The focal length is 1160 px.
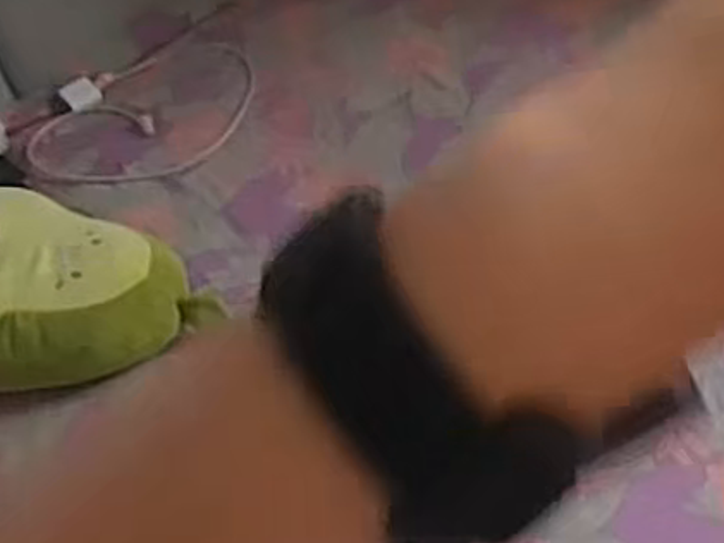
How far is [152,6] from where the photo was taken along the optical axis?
1.585 metres

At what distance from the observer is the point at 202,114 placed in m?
1.427

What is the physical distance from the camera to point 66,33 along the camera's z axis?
1532mm

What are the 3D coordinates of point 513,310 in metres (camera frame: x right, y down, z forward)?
(0.023, 0.006, 0.175)

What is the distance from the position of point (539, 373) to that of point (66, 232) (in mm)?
1048

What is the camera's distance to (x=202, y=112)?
4.682 ft

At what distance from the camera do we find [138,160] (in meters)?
1.389

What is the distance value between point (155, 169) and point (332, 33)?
0.910 feet

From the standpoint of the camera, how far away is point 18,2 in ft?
4.871

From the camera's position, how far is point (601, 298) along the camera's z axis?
6.96 inches

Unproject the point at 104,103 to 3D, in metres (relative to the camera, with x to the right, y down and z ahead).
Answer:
(-0.327, -0.213, 1.492)

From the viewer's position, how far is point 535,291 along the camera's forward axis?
0.174 m

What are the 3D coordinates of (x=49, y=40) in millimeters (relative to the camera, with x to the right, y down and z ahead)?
(-403, -299, 1517)

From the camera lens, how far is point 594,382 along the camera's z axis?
0.594ft
